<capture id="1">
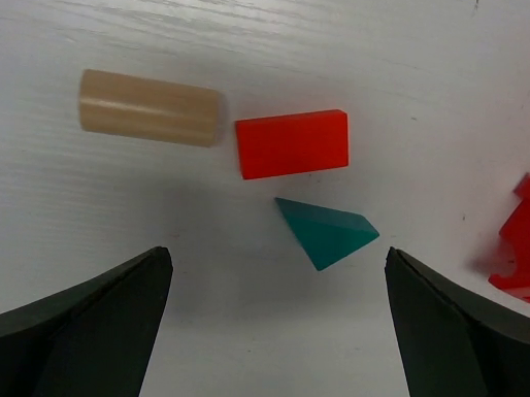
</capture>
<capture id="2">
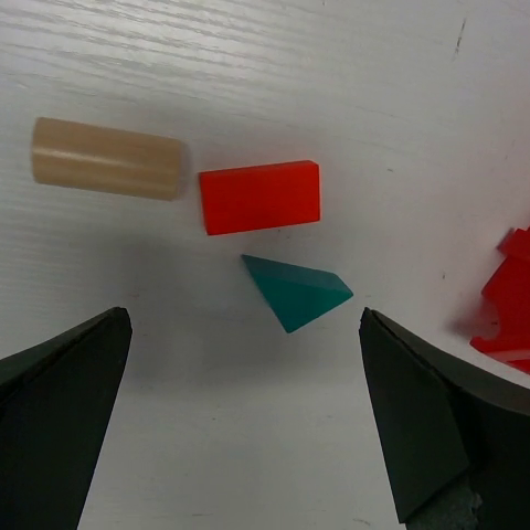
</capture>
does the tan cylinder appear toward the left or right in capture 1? left
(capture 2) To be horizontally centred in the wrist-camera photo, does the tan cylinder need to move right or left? right
